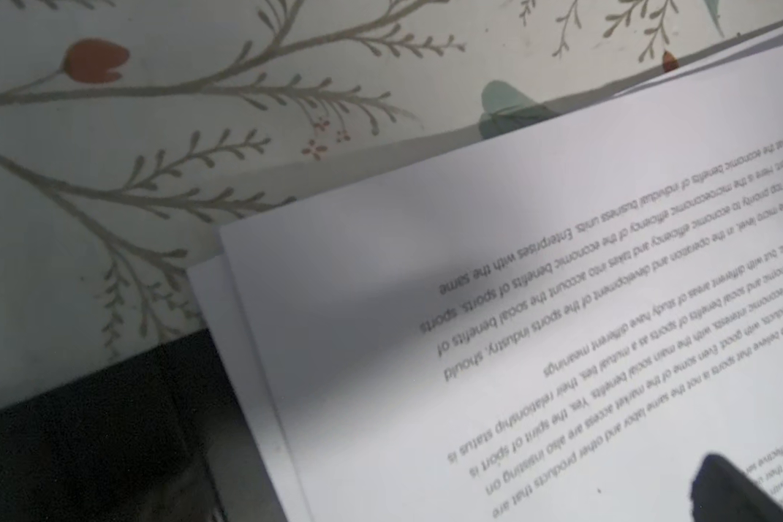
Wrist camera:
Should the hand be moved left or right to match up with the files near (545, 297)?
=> right
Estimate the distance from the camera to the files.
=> 14cm
